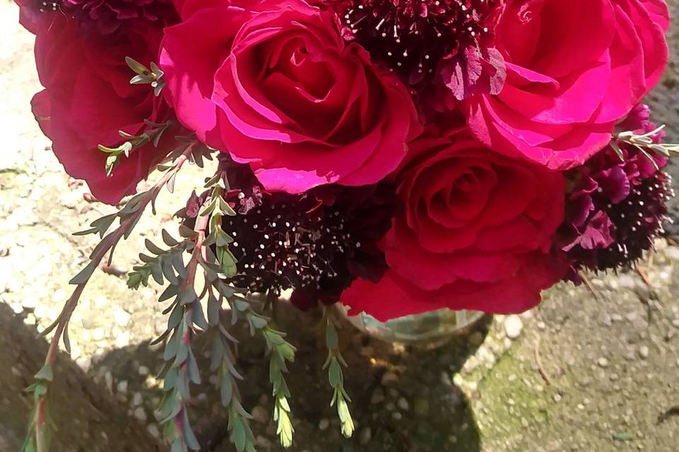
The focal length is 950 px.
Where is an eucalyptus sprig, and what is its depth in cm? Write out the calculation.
Location: (337, 378)
Endpoints: (327, 314), (347, 437)
Apparent span = sqrt((347 - 327)**2 + (437 - 314)**2) = 125 px
True span ~ 4.9 cm
Depth = focal length * true span / apparent span = 950 * 4.9 / 125 = 37.2 cm
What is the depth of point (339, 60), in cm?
30.9
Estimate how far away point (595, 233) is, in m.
0.36
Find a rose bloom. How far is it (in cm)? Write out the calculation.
Location: (467, 234)
Endpoints: (353, 311), (559, 173)
Apparent span = sqrt((559 - 353)**2 + (311 - 173)**2) = 248 px
True span ~ 9.2 cm
Depth = focal length * true span / apparent span = 950 * 9.2 / 248 = 35.2 cm
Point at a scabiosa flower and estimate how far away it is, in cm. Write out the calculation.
Location: (305, 238)
Endpoints: (177, 215), (379, 238)
Apparent span = sqrt((379 - 177)**2 + (238 - 215)**2) = 203 px
True span ~ 7.2 cm
Depth = focal length * true span / apparent span = 950 * 7.2 / 203 = 33.7 cm
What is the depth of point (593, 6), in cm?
31.8
